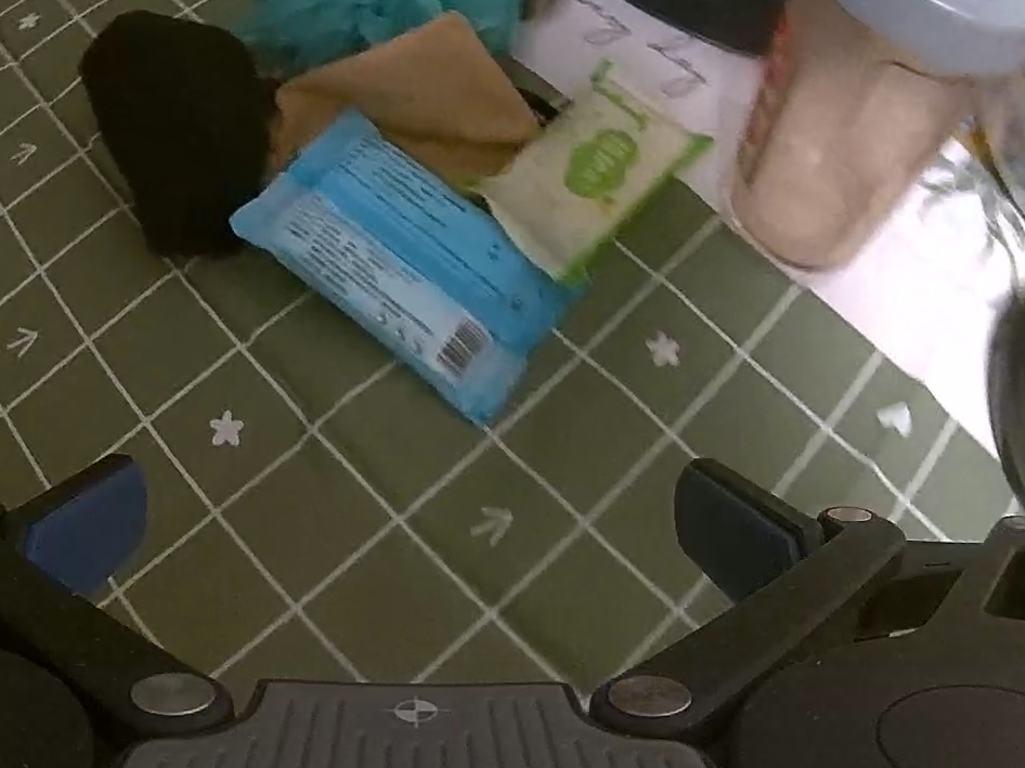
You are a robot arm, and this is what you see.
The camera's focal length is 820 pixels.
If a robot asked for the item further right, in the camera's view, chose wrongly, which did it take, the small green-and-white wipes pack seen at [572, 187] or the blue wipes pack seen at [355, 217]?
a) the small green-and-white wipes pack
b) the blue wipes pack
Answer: b
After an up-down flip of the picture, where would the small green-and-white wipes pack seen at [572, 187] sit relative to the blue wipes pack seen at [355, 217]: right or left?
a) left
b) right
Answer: b
